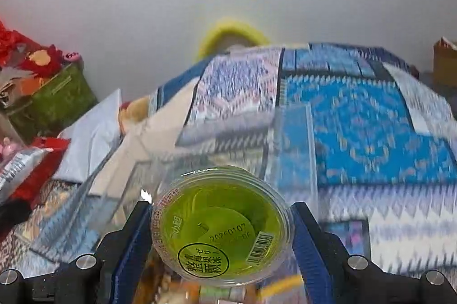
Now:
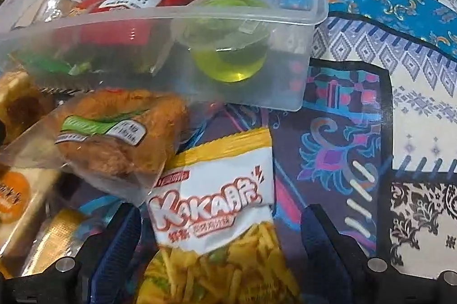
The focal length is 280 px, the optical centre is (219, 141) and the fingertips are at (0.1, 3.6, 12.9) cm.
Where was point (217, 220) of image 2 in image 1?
out of view
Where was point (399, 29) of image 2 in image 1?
[376, 181]
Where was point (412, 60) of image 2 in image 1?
[384, 202]
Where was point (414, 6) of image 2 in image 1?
[387, 152]
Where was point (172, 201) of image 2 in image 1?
out of view
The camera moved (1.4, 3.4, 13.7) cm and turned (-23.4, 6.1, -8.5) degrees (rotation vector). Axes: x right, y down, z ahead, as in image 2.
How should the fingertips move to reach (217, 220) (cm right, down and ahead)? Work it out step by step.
Match in image 1: out of view, so can't triangulate
Depth by eye ≈ 10.5 cm
Right of the camera = (x - centre x) · depth / focal length = (217 - 219) · 10.5 / 280 = -0.1 cm
Down from the camera = (y - centre y) · depth / focal length = (220 - 141) · 10.5 / 280 = 3.0 cm
Offset = (right, down, depth) - fingertips = (-0.1, 3.0, 10.5) - (0.1, 3.6, 12.9) = (-0.2, -0.6, -2.4) cm
Is that point where the fingertips would close? maybe
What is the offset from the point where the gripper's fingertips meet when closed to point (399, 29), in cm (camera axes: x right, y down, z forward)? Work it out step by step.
Match in image 1: (376, 181)
Lens distortion: too large to triangulate
Depth by eye ≈ 16.9 cm
Right of the camera ≈ 13.9 cm
Down from the camera ≈ -8.6 cm
Offset = (right, down, depth) - fingertips = (13.9, -8.6, 16.9) - (0.1, 3.6, 12.9) = (13.8, -12.2, 4.0) cm
Is that point where the fingertips would close? no
